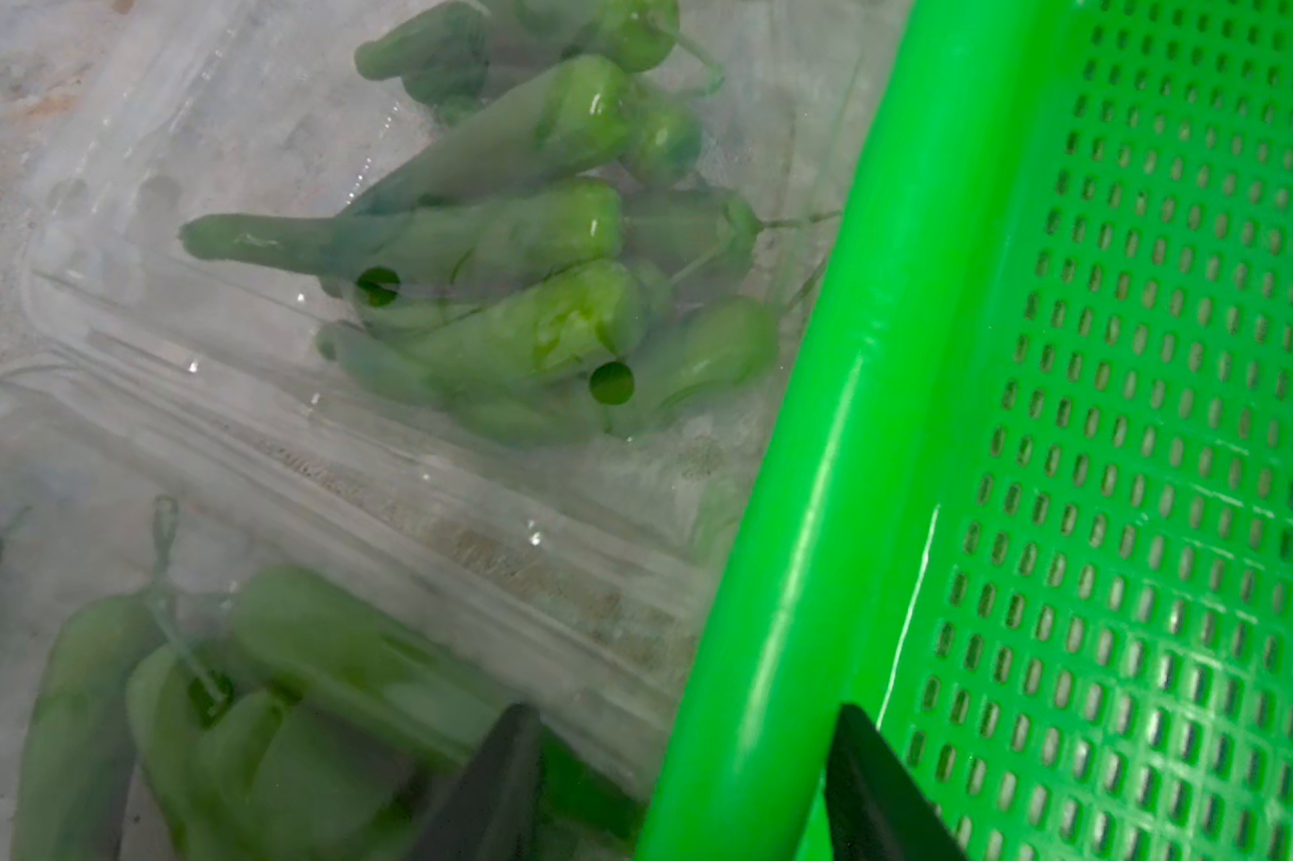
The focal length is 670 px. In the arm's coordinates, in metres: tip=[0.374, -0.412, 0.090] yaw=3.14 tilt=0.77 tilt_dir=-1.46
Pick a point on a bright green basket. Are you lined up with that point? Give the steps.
Bright green basket: at (788, 569)
Spot straight below the gripper: (685, 729)
Error right in the image ≈ 0.014 m
Error up in the image ≈ 0.020 m
Image right, in the arm's axes = (cos(yaw), sin(yaw)) = (cos(3.14), sin(3.14)) = (-1.000, 0.002)
Image up, in the arm's axes = (-sin(yaw), cos(yaw)) = (-0.002, -1.000)
Move = error right × image right + error up × image up = 0.014 × (-1.000, 0.002) + 0.020 × (-0.002, -1.000) = (-0.014, -0.020) m
Goal = tip + move = (0.374, -0.412) + (-0.014, -0.020) = (0.360, -0.432) m
Distance to move = √((-0.014)² + (-0.020)²) = 0.024 m
Lined up (within 0.02 m)? 0.024 ≥ 0.02, so no
